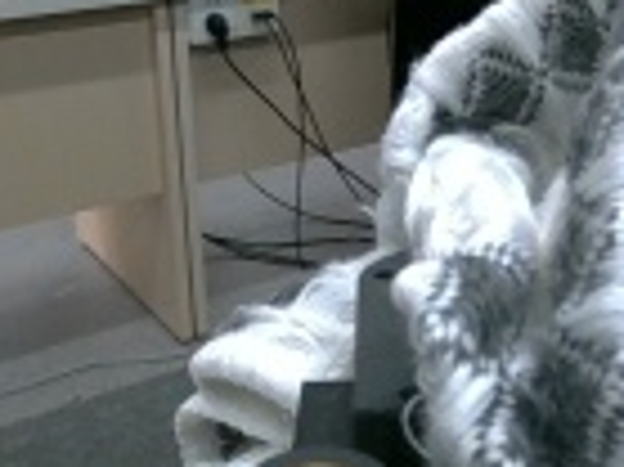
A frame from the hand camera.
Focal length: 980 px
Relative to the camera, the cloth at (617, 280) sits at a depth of 7.6 cm.
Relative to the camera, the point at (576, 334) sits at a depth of 7.6 cm.
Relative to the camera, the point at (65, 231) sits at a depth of 243.0 cm.
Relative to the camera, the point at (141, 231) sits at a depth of 201.6 cm.
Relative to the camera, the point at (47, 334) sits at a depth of 201.1 cm.
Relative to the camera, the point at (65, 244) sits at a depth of 238.0 cm.
